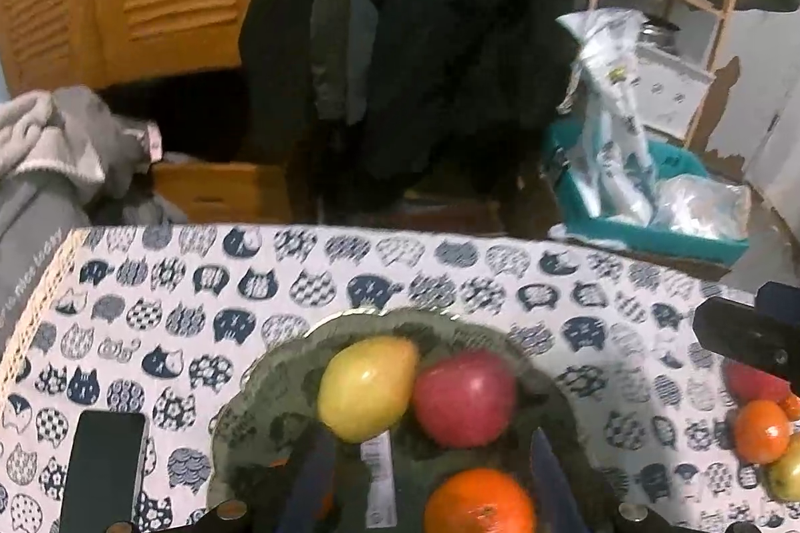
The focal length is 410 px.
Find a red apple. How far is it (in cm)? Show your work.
Pixel: (464, 399)
Edge pixels: (417, 420), (514, 382)
Size in the image = √((514 − 417)² + (420 − 382)²) = 104 px
Physical size ≈ 6.8 cm
Depth = focal length × physical size ÷ size in the image = 410 × 6.8 ÷ 104 = 26.8 cm
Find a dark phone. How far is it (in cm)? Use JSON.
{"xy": [107, 441], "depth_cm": 24.3}
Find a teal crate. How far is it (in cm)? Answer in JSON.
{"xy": [672, 161], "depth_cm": 67.9}
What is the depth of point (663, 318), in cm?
37.8
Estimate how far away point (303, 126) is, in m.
0.523
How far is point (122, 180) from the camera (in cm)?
54.1
